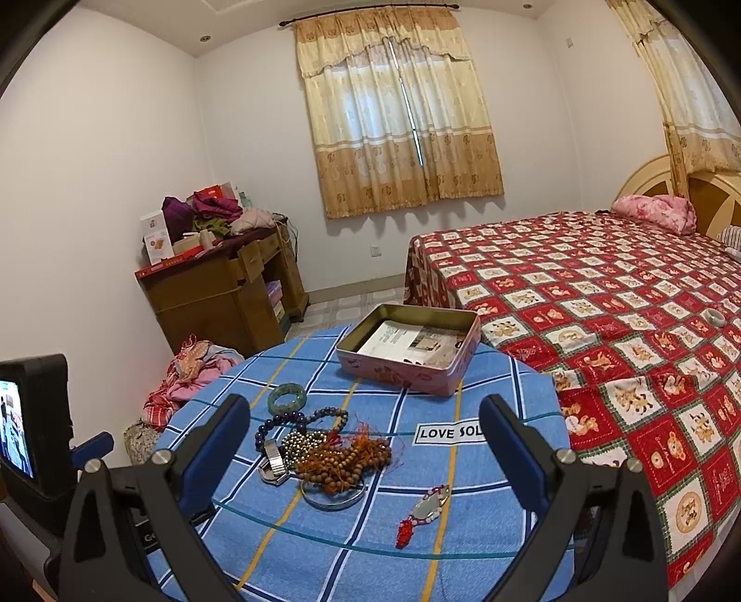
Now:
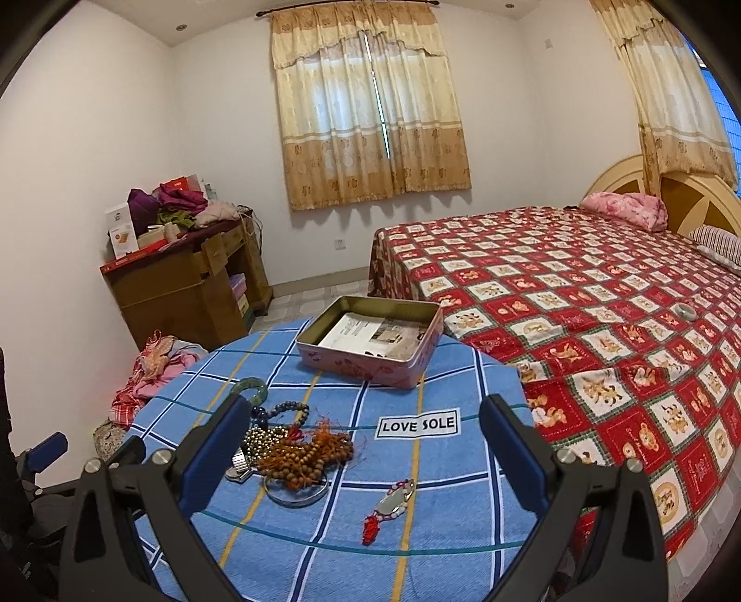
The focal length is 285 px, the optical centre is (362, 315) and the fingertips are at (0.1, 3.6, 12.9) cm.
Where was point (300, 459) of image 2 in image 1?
[338, 463]
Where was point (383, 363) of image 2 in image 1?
[422, 371]
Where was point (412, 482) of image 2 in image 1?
[447, 488]
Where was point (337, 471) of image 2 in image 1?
[375, 475]
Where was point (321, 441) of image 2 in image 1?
[360, 446]
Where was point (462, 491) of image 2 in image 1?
[497, 496]
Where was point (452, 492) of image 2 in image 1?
[486, 497]
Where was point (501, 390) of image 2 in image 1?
[536, 398]
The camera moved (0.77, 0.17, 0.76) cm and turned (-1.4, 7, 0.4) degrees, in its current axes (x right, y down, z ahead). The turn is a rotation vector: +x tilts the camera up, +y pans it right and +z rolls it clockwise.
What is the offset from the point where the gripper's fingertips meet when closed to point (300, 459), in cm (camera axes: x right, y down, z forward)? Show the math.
In image 1: (338, 463)
Lens distortion: too large to triangulate
Depth by eye ≈ 26.4 cm
Right of the camera ≈ -6.5 cm
Down from the camera ≈ 14.9 cm
Offset = (right, down, depth) − fingertips = (-6.5, 14.9, 26.4) − (0.1, 3.6, 12.9) = (-6.6, 11.3, 13.5) cm
Between the fingers? no
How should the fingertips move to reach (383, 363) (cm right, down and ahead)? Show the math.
In image 1: (422, 371)
Lens distortion: small
Without the rotation = (422, 371) rotated by (1.4, -7, -0.4) degrees = (387, 363)
Parallax in x = 387 − 383 = 4 px, too small to triangulate
Depth by eye ≈ 36.6 cm
Right of the camera = (x − centre x) × depth ÷ focal length = (383 − 362) × 36.6 ÷ 285 = 2.7 cm
Down from the camera = (y − centre y) × depth ÷ focal length = (363 − 315) × 36.6 ÷ 285 = 6.2 cm
Offset = (right, down, depth) − fingertips = (2.7, 6.2, 36.6) − (0.1, 3.6, 12.9) = (2.6, 2.6, 23.7) cm
Between the fingers? no
